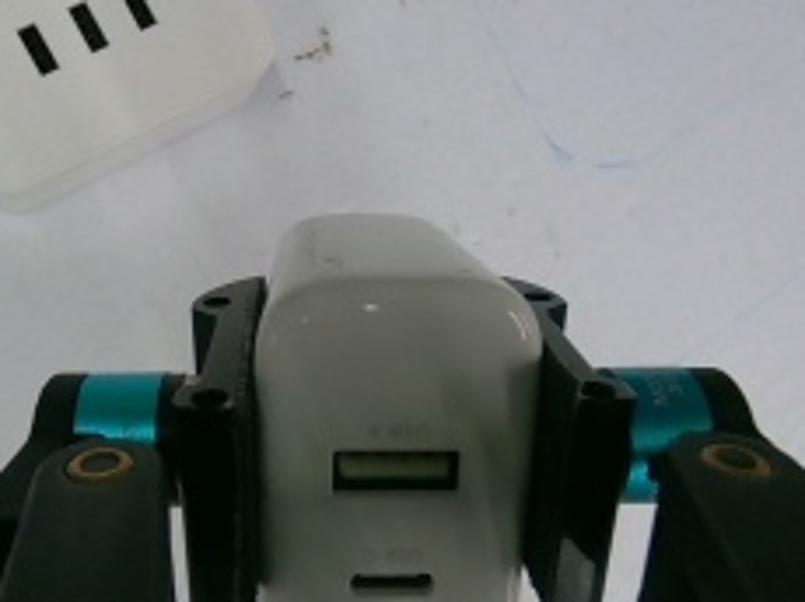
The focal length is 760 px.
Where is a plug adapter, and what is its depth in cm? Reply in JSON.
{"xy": [397, 334], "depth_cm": 8.6}
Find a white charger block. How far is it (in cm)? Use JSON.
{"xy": [78, 29], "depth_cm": 19.1}
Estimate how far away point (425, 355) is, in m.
0.086
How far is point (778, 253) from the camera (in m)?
0.286
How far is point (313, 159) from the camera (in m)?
0.237
